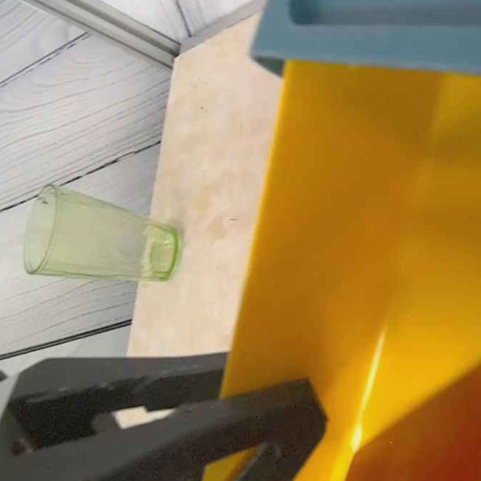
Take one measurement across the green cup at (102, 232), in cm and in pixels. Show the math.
True span ≈ 6.8 cm
Edges: (99, 277), (105, 203)
Apparent span = √((105 − 99)² + (277 − 203)²) = 74 px
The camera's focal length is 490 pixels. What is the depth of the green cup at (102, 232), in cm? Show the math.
Depth = focal length × true span / apparent span = 490 × 6.8 / 74 = 45.0 cm
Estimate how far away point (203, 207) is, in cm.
51.8
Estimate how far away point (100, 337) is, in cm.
60.8
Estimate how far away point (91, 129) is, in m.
0.605
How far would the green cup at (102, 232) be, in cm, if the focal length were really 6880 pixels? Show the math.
Depth = focal length × true span / apparent span = 6880 × 6.8 / 74 = 632.2 cm
